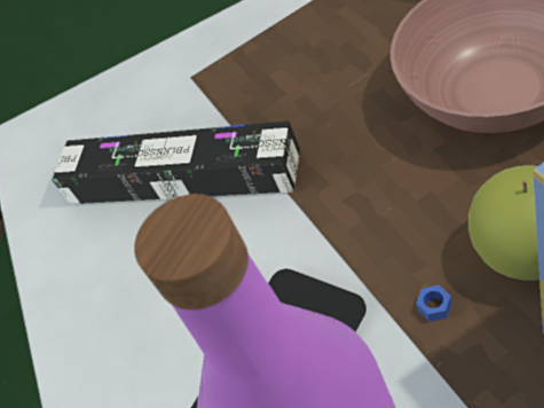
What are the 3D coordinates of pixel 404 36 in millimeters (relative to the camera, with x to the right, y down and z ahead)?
(103, -130, 620)

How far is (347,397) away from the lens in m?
0.291

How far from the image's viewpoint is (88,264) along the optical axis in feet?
2.100

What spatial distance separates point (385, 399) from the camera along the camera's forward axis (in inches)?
12.31

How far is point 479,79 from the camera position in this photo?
0.632 m

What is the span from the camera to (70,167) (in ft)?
2.161

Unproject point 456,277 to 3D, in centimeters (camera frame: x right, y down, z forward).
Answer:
(12.3, 4.9, 54.0)

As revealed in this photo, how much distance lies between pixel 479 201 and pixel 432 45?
0.185m

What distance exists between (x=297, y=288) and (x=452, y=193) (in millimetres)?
132

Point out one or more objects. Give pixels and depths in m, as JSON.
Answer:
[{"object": "nut", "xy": [434, 295], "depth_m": 0.531}, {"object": "bowl", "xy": [498, 49], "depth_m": 0.642}, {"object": "box", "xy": [180, 164], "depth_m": 0.625}]

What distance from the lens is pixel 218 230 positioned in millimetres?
228

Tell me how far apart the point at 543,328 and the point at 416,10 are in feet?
0.872

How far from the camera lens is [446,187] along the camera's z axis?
0.585 metres

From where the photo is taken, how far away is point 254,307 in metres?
0.248
